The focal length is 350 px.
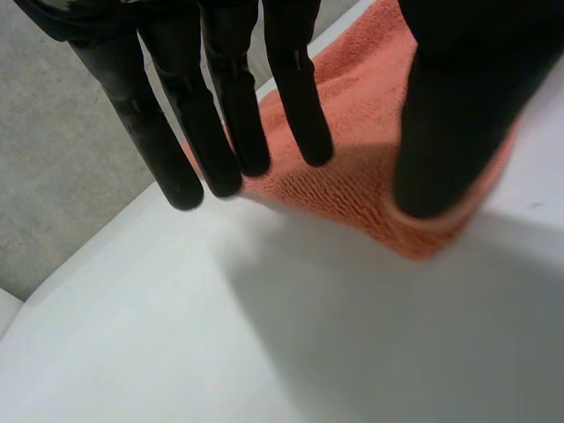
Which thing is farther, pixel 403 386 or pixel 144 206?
pixel 144 206

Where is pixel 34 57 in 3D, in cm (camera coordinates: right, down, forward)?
(-36.1, -22.9, 49.9)

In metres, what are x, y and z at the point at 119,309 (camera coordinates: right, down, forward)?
(-0.118, 0.069, 0.248)

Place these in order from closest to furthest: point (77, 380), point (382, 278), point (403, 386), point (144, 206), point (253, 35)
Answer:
point (403, 386)
point (382, 278)
point (77, 380)
point (144, 206)
point (253, 35)

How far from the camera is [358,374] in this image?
0.103m

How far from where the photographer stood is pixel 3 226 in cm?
54.0

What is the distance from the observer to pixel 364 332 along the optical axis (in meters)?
0.112

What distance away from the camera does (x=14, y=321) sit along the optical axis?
497mm

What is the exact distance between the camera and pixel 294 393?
0.110m

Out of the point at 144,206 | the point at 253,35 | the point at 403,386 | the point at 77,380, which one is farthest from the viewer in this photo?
the point at 253,35

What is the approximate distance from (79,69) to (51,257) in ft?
1.015

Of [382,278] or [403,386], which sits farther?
[382,278]

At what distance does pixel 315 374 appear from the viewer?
4.40 inches

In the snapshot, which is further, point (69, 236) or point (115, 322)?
point (69, 236)

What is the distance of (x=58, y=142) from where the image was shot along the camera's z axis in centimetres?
53.7

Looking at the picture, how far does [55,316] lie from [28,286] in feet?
0.988

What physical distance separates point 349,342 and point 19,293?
2.146 feet

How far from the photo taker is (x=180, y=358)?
0.531 feet

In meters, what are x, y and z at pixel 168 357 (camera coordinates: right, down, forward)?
(-0.056, 0.070, 0.168)

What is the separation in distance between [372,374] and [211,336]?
8.3 centimetres

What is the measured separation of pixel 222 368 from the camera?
13.9 centimetres

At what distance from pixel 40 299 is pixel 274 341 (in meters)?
0.470

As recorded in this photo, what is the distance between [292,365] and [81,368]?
0.555 feet
